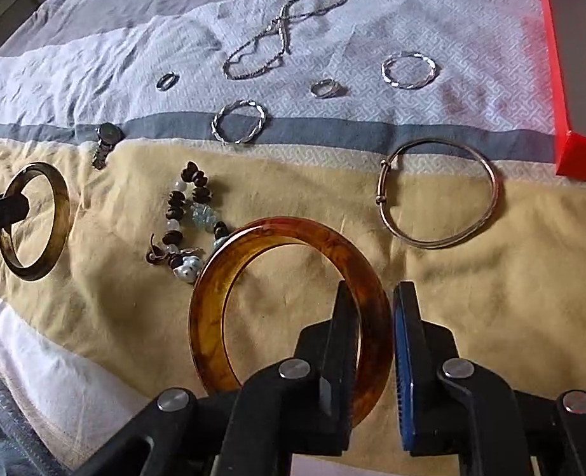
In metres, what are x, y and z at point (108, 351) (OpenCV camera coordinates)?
(-0.115, 0.070, 0.215)

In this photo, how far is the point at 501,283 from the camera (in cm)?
16.8

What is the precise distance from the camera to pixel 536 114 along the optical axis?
20.0 centimetres

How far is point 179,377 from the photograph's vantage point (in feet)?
0.636

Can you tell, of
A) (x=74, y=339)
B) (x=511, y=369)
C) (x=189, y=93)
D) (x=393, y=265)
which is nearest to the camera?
(x=511, y=369)

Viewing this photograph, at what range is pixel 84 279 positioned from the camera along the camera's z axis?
24.6 centimetres

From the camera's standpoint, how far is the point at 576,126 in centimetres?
18.6

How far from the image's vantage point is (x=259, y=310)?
199mm

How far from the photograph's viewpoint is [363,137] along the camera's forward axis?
234 millimetres

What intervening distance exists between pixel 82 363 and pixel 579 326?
0.275m

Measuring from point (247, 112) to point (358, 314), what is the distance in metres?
0.206

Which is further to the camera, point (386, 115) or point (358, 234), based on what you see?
point (386, 115)

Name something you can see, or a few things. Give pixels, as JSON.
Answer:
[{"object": "plain metal bangle", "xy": [440, 195]}, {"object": "amber bangle", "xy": [239, 268]}]

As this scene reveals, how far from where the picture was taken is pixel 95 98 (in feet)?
1.210

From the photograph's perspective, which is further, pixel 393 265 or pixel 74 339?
pixel 74 339

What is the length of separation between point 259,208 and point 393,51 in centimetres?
15.8

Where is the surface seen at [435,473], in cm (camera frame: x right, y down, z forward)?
(5.5, 10.4, 13.9)

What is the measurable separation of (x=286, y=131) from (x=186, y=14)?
0.895 feet
